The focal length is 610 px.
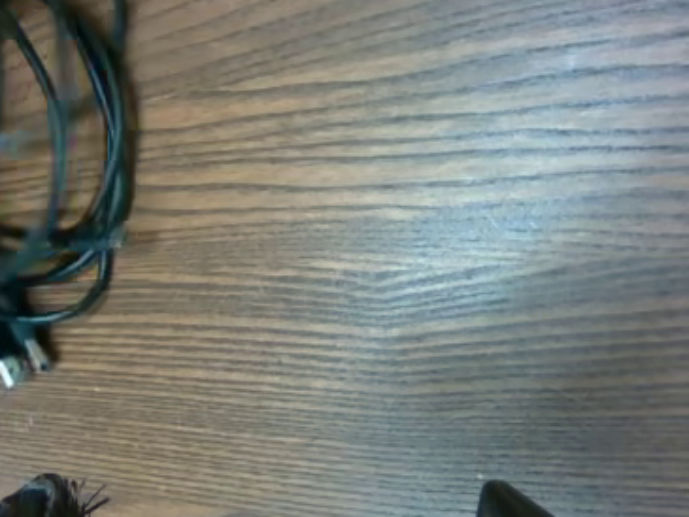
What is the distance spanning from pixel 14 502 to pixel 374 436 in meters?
0.155

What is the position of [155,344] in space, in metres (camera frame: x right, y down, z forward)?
(-0.077, 0.035, 0.243)

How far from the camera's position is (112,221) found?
0.798 feet

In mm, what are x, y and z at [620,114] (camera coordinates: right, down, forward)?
(81, -43, 192)

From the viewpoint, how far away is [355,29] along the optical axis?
8.48 inches

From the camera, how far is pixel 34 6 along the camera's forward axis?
25.8 centimetres

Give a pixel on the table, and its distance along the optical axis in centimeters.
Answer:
(478, 233), 20.4 centimeters

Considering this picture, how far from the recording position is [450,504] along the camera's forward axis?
20.9cm

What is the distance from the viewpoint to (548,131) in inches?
7.79

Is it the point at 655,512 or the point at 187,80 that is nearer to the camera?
the point at 655,512

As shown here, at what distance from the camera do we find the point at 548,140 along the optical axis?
0.649ft

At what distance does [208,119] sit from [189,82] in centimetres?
1.7

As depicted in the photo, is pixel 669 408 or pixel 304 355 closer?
pixel 669 408

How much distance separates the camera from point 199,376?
23.7 cm

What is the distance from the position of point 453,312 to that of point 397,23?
0.323ft

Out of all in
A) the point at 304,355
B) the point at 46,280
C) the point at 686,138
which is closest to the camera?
the point at 686,138

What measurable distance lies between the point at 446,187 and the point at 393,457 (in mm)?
95

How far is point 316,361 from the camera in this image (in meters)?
0.222
